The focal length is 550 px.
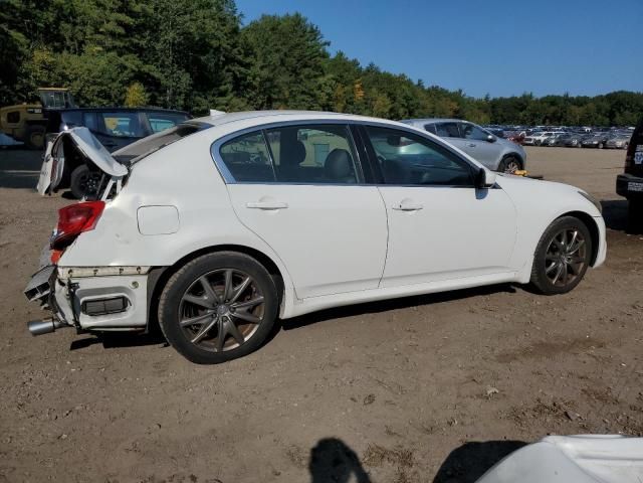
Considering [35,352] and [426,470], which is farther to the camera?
[35,352]

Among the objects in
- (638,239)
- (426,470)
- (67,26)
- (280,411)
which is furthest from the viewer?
(67,26)

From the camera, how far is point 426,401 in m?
3.16

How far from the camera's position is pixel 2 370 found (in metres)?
3.52

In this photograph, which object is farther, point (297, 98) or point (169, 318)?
point (297, 98)

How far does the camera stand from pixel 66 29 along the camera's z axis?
3916 cm

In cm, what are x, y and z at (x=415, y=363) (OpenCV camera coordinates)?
(62, 80, 364)

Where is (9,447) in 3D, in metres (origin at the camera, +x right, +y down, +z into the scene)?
(-1.55, 1.02, 2.74)

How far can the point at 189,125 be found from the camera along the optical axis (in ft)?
13.1

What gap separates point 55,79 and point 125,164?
123 ft

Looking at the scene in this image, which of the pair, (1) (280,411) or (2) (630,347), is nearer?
(1) (280,411)

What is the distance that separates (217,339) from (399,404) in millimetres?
1224

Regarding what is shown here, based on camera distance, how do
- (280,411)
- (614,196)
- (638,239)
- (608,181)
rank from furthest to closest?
1. (608,181)
2. (614,196)
3. (638,239)
4. (280,411)

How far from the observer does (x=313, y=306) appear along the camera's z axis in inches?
150

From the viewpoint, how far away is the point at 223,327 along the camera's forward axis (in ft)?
11.6

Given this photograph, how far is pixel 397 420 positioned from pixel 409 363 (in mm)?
696

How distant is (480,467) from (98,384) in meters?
2.24

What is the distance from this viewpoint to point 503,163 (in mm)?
14562

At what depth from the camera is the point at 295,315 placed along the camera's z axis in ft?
12.5

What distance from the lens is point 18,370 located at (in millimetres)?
3521

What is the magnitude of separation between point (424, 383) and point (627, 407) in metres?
1.13

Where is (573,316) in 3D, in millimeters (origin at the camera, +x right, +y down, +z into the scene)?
(2032, 604, 4461)

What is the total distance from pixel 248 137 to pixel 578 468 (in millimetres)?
2762
